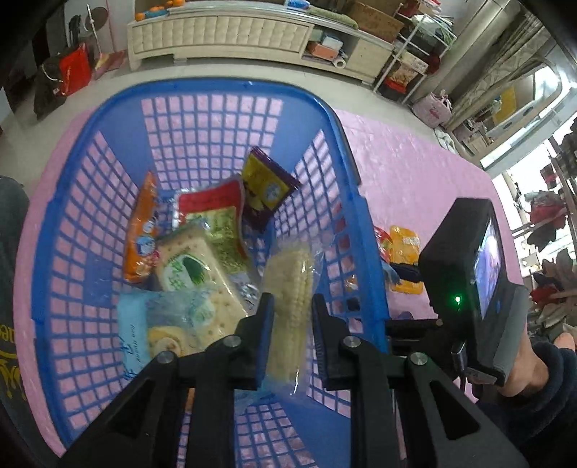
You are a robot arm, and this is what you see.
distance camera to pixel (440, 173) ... 0.375 meters.
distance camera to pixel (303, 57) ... 1.049 meters.
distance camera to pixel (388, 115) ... 1.196 meters.
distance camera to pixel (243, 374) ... 0.063 meters.
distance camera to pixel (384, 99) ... 1.280 meters.
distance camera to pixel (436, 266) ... 0.079 meters.
